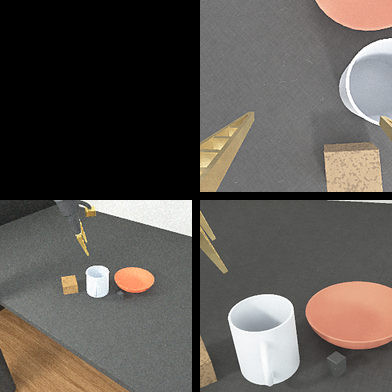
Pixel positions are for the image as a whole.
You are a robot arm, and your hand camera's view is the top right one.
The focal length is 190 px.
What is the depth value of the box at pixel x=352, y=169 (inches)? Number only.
9.8

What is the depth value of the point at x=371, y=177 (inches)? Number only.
9.7

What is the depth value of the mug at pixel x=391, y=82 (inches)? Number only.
11.0

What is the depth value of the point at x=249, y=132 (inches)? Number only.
12.4

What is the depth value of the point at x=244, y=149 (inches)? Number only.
12.4

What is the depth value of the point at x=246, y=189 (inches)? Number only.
12.4

